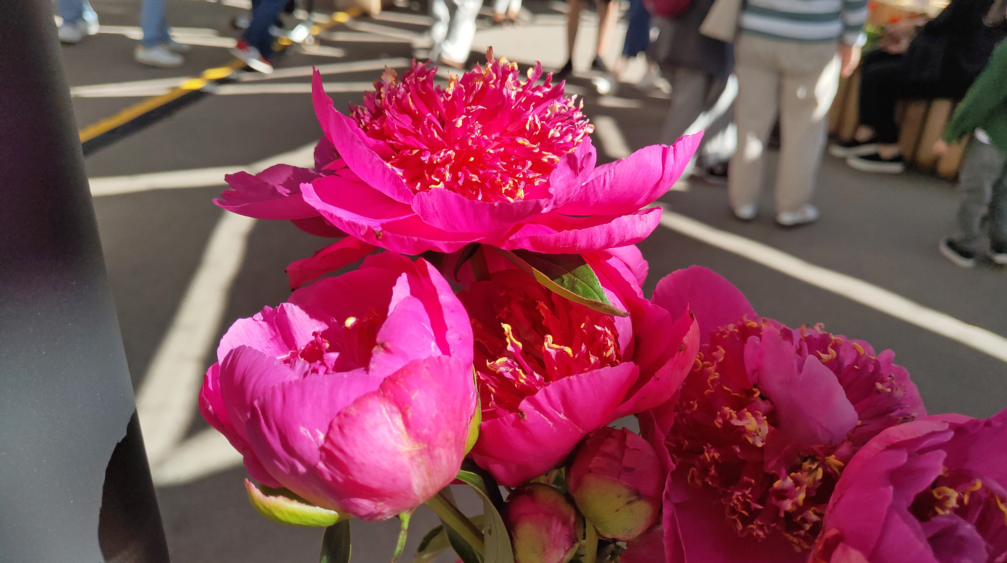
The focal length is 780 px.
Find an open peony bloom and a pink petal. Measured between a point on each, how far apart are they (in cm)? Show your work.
Open peony bloom: pixel (467, 169), depth ≈ 26.2 cm
Pink petal: pixel (551, 424), depth ≈ 24.8 cm
Difference in the image plane ≈ 8.8 cm
Depth difference = 26.2 − 24.8 = 1.4 cm
Distance = √(difference in the image plane² + depth difference²) = √(8.8² + 1.4²) = 8.9 cm
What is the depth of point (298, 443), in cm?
23.4
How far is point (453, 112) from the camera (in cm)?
26.5
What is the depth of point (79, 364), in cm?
28.3
